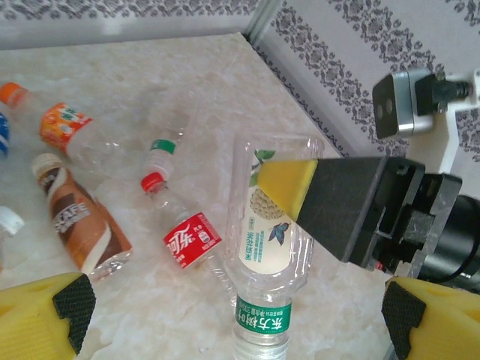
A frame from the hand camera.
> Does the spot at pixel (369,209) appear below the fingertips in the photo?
No.
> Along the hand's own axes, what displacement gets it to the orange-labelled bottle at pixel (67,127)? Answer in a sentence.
Move the gripper 20.6 centimetres left, 2.4 centimetres down and 27.7 centimetres forward.
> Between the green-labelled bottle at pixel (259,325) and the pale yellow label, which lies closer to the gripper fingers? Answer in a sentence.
The pale yellow label is the closer one.
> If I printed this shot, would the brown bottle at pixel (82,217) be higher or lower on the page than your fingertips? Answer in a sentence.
The brown bottle at pixel (82,217) is higher in the shot.
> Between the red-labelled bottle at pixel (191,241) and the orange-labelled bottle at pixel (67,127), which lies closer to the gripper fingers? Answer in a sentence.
The red-labelled bottle is the closer one.
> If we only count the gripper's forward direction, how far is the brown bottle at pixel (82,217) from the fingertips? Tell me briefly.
The brown bottle at pixel (82,217): 19.3 centimetres.
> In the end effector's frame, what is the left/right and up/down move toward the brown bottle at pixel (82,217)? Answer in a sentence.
In the gripper's own frame, pointing the fingers straight at the brown bottle at pixel (82,217) calls for a shift of 16.4 centimetres left and 9.8 centimetres down.
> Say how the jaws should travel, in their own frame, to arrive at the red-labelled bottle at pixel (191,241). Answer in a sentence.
The hand-frame displacement from the fingertips to the red-labelled bottle at pixel (191,241) is 5.4 centimetres left, 14.5 centimetres down and 21.6 centimetres forward.
